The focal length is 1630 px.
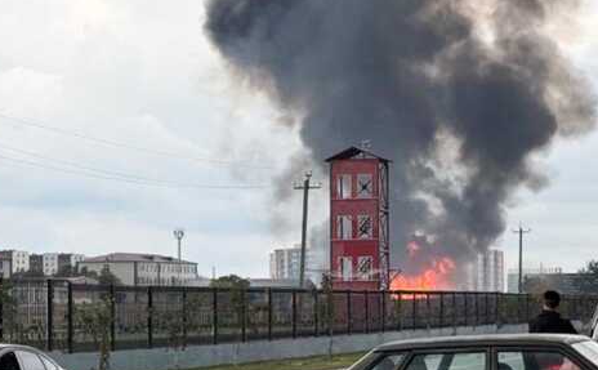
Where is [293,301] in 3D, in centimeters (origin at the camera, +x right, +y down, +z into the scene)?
(-21, 415, 5814)

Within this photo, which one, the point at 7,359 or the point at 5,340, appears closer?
the point at 7,359

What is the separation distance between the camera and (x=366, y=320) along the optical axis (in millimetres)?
66892

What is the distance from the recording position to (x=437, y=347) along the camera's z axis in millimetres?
11720

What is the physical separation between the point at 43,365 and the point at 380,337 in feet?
155

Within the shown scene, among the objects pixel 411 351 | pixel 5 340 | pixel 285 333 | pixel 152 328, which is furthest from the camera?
pixel 285 333

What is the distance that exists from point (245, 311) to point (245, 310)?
4cm

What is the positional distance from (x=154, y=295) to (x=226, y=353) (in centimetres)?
524

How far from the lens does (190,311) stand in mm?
48961

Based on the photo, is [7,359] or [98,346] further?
[98,346]

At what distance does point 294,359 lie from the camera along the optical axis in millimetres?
55747

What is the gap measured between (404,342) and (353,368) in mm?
424

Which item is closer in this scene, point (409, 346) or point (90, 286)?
point (409, 346)

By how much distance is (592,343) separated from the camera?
1183 cm

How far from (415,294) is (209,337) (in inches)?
979

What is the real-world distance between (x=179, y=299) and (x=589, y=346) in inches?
1465

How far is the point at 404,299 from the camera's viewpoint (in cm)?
7324

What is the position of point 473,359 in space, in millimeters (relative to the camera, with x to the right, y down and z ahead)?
(1251, 1246, 11595)

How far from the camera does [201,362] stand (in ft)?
161

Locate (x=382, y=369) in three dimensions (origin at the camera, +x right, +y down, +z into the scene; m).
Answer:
(0.61, 1.35, 11.84)

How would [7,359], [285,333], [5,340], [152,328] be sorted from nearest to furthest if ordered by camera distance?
1. [7,359]
2. [5,340]
3. [152,328]
4. [285,333]

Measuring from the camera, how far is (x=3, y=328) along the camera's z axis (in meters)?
38.6

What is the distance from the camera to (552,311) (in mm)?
17821
